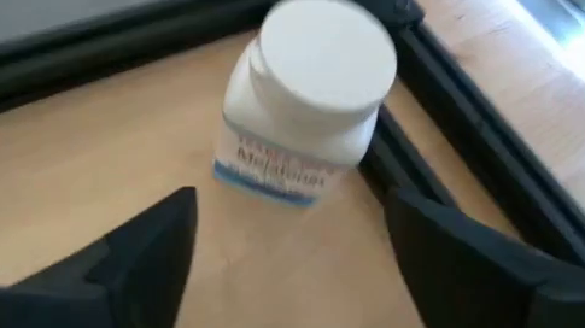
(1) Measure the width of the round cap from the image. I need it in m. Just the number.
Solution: 0.038
